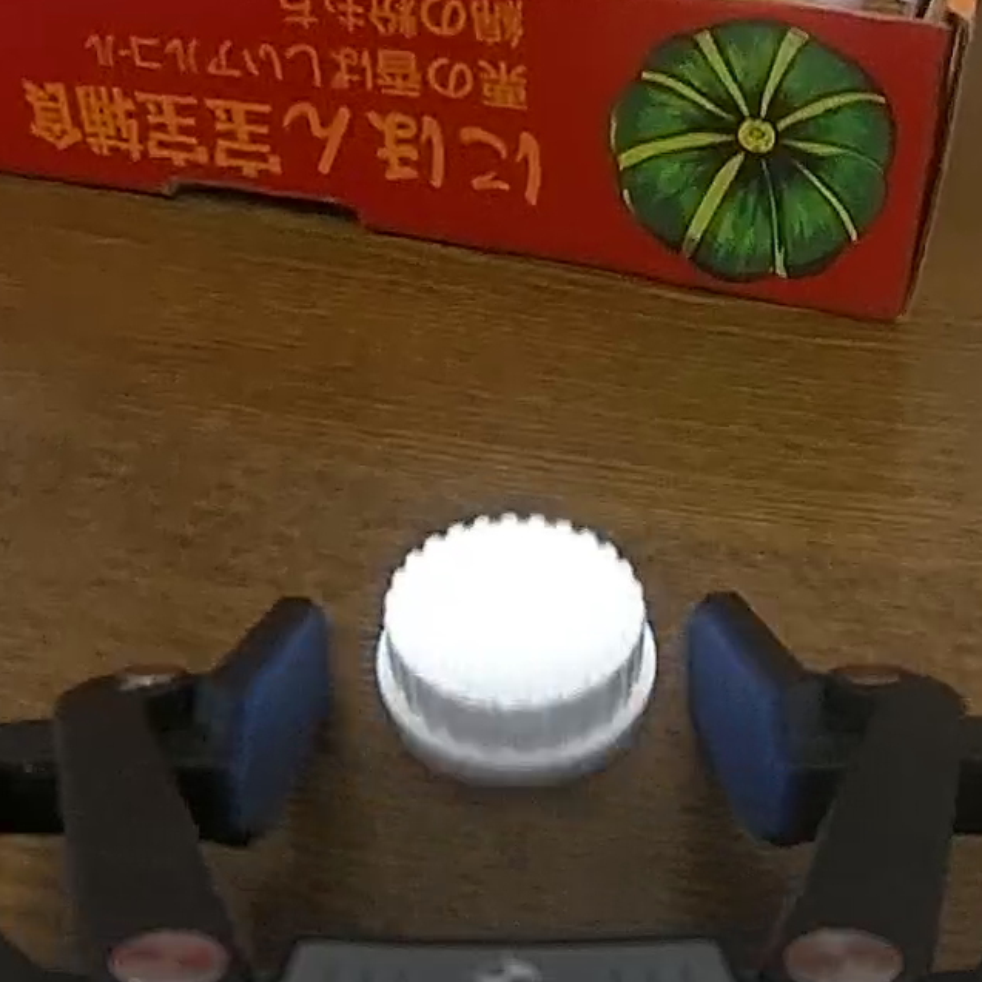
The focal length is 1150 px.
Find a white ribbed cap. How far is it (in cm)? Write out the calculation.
Position in the image: (517, 671)
Endpoints: (376, 649), (655, 649)
Span in pixels = 655 − 376 = 279 px
Physical span ≈ 3.6 cm
Distance = focal length × physical span / span in pixels = 1150 × 3.6 / 279 = 14.8 cm
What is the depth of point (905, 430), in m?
0.21
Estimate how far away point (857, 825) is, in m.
0.07
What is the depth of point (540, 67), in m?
0.23
